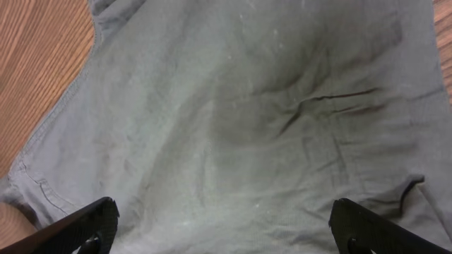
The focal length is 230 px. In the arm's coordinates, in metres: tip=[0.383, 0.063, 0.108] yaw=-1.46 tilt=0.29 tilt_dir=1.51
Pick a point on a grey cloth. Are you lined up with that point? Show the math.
Grey cloth: pixel (248, 109)
Going straight down, the gripper lands at: (262, 118)
Error right in the image ≈ -0.012 m
Error up in the image ≈ 0.006 m
Image right, in the arm's axes = (cos(yaw), sin(yaw)) = (cos(-1.46), sin(-1.46)) = (0.111, -0.994)
Image up, in the arm's axes = (-sin(yaw), cos(yaw)) = (0.994, 0.111)
Move = error right * image right + error up * image up = -0.012 * (0.111, -0.994) + 0.006 * (0.994, 0.111) = (0.005, 0.013) m
New position = tip + move = (0.383, 0.063) + (0.005, 0.013) = (0.388, 0.076) m
Length of the move = sqrt(0.005^2 + 0.013^2) = 0.014 m
Lined up (within 0.02 m)? 0.014 < 0.02, so yes
